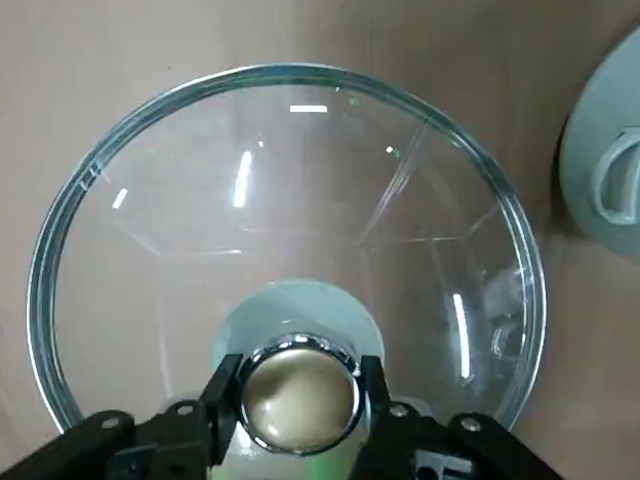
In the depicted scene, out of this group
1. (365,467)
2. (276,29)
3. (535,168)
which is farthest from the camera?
(535,168)

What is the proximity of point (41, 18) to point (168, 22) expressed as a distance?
105 millimetres

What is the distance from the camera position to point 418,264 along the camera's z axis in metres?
0.38

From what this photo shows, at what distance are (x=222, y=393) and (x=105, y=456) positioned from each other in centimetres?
3.3

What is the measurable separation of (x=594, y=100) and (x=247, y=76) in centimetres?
31.7

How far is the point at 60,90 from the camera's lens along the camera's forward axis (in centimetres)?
36.1

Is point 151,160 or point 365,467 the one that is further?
point 151,160

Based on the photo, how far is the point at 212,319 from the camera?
0.43m

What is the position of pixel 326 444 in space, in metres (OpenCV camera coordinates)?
(0.002, 0.068, 0.131)

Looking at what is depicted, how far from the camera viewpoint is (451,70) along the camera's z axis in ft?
1.20

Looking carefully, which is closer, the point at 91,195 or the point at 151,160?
the point at 91,195

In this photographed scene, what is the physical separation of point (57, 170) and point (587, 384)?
687mm

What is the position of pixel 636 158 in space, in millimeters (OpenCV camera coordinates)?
(232, -60, 287)

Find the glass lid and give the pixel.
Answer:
(293,197)

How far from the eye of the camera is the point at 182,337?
17.07 inches

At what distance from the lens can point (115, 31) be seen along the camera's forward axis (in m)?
0.34

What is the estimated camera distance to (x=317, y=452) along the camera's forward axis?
0.430 ft

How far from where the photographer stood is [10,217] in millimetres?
407
